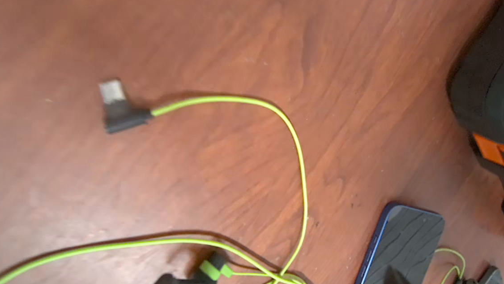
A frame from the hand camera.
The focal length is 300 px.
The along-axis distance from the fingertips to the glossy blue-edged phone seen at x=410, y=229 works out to 0.14 m.
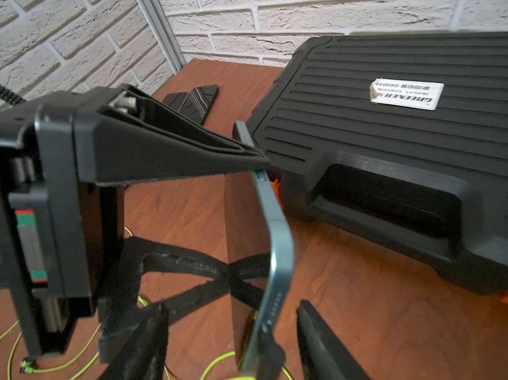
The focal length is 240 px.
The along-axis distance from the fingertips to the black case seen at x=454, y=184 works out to 0.11 m.
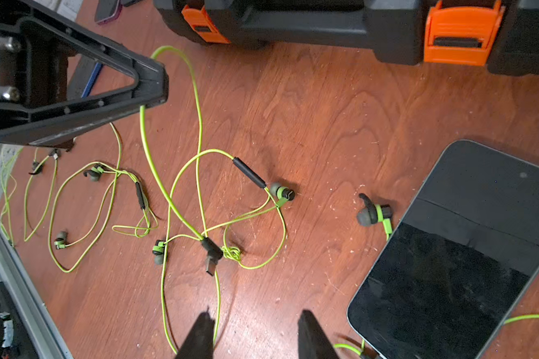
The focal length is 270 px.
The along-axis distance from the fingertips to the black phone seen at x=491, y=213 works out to 0.08 m.
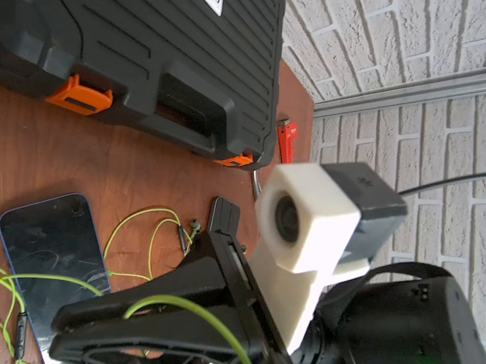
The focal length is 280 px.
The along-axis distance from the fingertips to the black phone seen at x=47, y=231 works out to 0.15 m.
